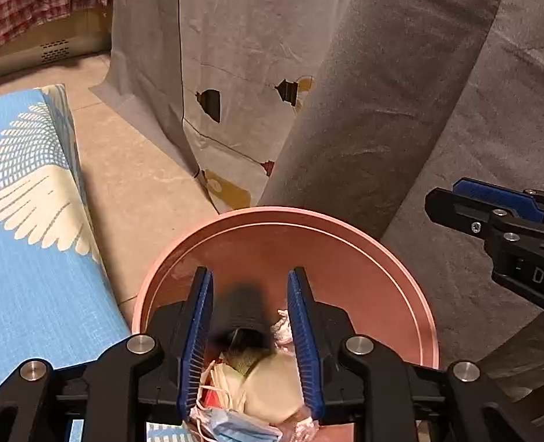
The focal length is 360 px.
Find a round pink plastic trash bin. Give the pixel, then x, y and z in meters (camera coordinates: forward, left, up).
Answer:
(368, 251), at (0.344, -0.095, -0.031)

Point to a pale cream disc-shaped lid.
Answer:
(274, 385)

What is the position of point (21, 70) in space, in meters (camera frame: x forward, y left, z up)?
(0.904, 0.843, 0.491)

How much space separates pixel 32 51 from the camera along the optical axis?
34.96 inches

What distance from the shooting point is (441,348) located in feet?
1.16

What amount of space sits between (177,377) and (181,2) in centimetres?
57.8

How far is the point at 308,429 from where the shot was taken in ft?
1.21

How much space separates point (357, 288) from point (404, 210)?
10.0 cm

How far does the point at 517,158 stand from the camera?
24.9 cm

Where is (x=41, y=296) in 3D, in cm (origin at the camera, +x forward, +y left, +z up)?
(19.7, 15.0, -5.3)

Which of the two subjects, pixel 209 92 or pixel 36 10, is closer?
pixel 209 92

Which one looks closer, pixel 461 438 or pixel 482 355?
pixel 461 438

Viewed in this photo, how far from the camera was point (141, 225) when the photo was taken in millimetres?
646

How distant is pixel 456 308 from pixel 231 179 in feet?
1.39

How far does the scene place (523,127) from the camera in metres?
0.24

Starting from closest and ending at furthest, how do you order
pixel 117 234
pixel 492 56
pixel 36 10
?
pixel 492 56 → pixel 117 234 → pixel 36 10

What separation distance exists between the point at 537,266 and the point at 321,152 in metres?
0.27

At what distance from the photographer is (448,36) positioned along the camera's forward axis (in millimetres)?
249

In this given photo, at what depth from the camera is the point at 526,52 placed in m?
0.21

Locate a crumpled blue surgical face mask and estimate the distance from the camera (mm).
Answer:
(245,437), 346 mm
